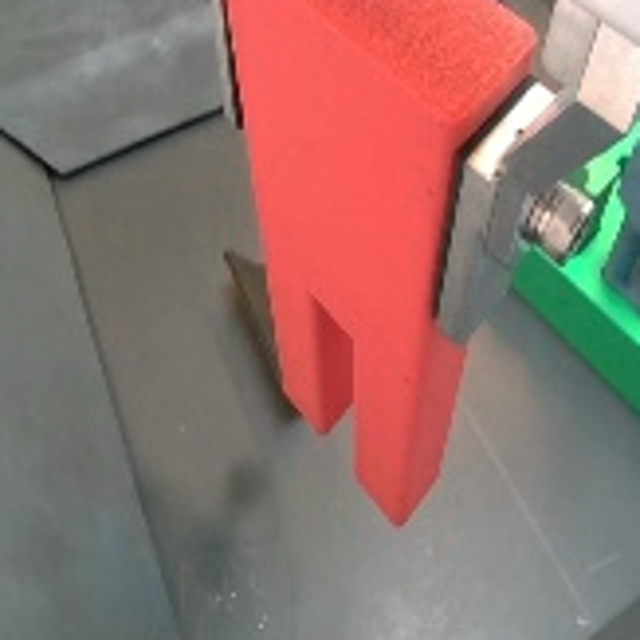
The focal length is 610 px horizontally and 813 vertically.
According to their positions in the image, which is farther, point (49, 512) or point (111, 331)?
point (111, 331)

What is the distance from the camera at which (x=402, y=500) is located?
0.674 ft

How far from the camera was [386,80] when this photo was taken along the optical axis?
0.108 m

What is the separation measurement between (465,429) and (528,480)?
5.4 cm

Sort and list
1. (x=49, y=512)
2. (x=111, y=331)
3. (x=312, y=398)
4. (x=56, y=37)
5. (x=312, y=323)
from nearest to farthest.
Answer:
(x=312, y=323) → (x=312, y=398) → (x=49, y=512) → (x=111, y=331) → (x=56, y=37)

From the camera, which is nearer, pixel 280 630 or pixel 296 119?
pixel 296 119

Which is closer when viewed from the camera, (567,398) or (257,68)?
(257,68)

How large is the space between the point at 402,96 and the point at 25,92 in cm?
59.2

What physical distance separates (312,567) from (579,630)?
0.184 metres

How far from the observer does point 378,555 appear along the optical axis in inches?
17.29

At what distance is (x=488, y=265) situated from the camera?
11.9 centimetres

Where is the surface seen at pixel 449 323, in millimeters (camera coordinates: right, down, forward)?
(28, 1, 132)

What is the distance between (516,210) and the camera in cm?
10.6

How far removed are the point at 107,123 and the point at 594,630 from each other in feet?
1.795

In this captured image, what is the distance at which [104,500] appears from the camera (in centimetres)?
42.6

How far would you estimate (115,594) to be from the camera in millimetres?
390

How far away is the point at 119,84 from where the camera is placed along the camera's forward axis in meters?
0.622

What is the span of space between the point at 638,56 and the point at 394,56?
0.135 ft

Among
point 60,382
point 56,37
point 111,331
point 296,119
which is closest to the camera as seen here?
point 296,119

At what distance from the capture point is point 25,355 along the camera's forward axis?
45.4 centimetres

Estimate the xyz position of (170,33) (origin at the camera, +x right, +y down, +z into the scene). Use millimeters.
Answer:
(-155, -224, 634)

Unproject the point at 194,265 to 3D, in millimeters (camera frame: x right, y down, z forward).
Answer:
(-115, -38, 563)

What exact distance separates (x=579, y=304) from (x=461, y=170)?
1.383 ft
